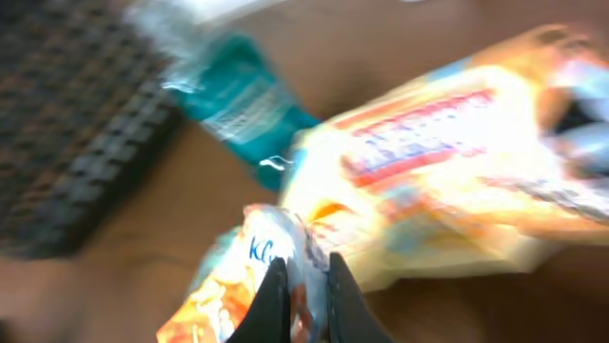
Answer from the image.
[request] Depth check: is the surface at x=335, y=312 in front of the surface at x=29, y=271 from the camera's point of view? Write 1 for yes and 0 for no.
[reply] 1
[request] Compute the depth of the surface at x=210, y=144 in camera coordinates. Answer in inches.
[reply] About 17 inches
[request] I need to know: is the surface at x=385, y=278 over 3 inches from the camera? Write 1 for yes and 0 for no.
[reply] 1
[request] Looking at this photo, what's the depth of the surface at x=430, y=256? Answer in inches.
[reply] About 7 inches
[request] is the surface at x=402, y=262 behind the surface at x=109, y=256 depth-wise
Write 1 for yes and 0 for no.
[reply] 0
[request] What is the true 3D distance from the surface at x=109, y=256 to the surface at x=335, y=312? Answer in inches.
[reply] About 17 inches
